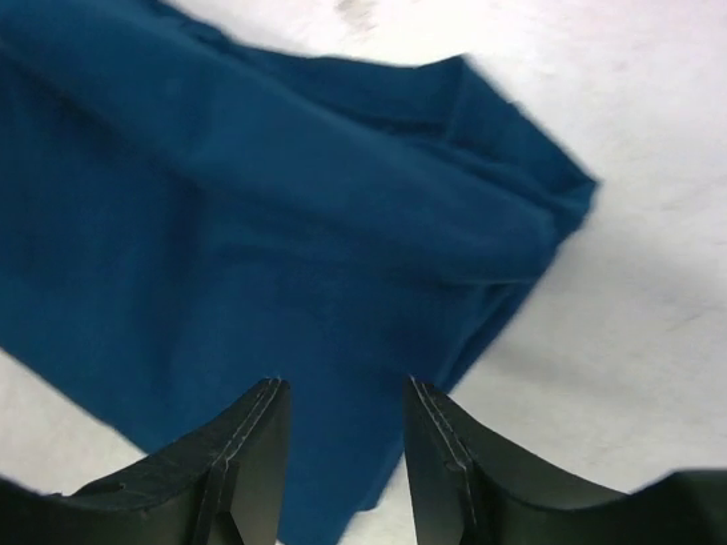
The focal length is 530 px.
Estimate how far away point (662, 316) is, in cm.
21.0
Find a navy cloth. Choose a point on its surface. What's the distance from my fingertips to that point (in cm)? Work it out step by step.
Where the fingertips would meet: at (335, 384), depth ≈ 14.9 cm
Navy cloth: at (203, 213), depth ≈ 22.5 cm
Forward = object depth − fingertip depth = 22.5 − 14.9 = 7.6 cm
Right of the fingertips ≈ -5.9 cm
Down from the fingertips ≈ -6.4 cm
Straight-line distance = √(forward² + right² + down²) = √(7.6² + (-5.9)² + (-6.4)²) = 11.6 cm
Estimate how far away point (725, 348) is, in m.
0.207
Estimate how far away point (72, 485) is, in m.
0.286
